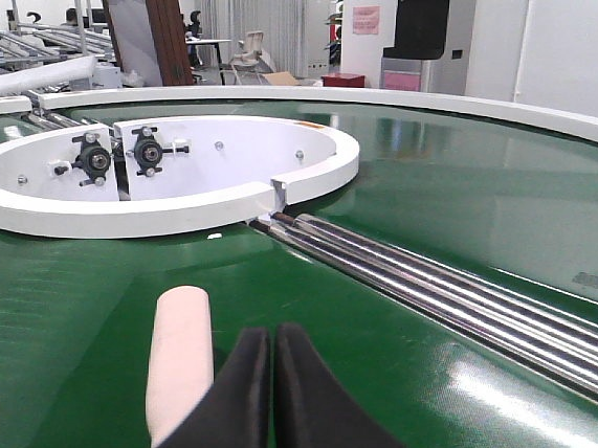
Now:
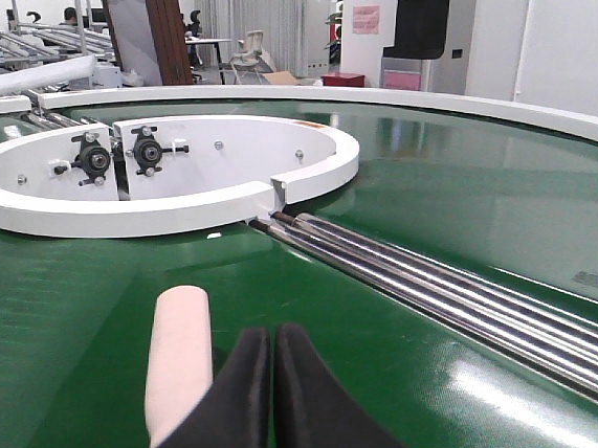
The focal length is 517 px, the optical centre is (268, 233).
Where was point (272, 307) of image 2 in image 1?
[273, 307]
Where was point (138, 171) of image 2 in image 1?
[139, 171]
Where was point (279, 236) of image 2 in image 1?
[279, 236]
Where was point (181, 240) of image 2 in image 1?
[182, 240]
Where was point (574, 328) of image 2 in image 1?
[573, 328]
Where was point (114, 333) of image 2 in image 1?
[115, 333]
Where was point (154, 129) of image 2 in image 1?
[154, 129]
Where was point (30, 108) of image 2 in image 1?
[31, 108]
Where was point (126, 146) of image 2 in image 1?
[126, 146]
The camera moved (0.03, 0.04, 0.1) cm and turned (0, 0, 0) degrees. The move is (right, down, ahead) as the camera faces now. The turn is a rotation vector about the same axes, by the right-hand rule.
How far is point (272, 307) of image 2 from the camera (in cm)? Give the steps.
In image 1: (273, 307)
Lens distortion: small
Corrected for the turn = (273, 307) rotated by (0, 0, 0) degrees = (273, 307)
Parallax in x = 273 - 272 = 1 px, too small to triangulate
Depth by eye ~ 47.0 cm
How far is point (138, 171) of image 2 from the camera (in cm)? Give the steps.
In image 1: (139, 171)
Lens distortion: small
Corrected for the turn = (139, 171) rotated by (0, 0, 0) degrees = (139, 171)
Parallax in x = 139 - 138 = 1 px, too small to triangulate
Depth by eye ~ 111.5 cm
